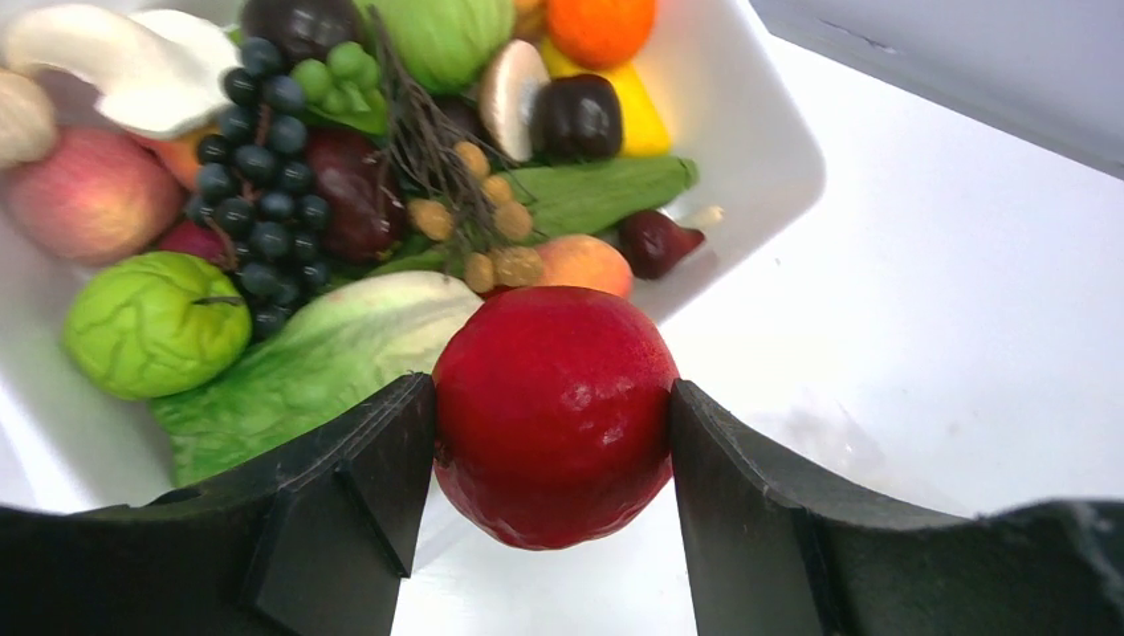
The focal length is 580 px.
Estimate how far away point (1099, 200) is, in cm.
70.1
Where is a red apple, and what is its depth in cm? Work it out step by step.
Location: (556, 371)
Opposite edges: (556, 286), (556, 547)
Apparent size = 547 - 286 = 261 px
Physical size ~ 6.5 cm
Depth = focal length * physical size / apparent size = 580 * 6.5 / 261 = 14.4 cm
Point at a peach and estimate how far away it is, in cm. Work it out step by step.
Location: (96, 199)
Opposite edges: (38, 243), (145, 151)
Apparent size = sqrt((145 - 38)**2 + (243 - 151)**2) = 141 px
Physical size ~ 6.8 cm
Depth = focal length * physical size / apparent size = 580 * 6.8 / 141 = 28.0 cm
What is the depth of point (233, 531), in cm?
6.1
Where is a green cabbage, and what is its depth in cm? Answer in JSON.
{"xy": [369, 334], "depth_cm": 29.6}
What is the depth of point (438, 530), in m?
0.381
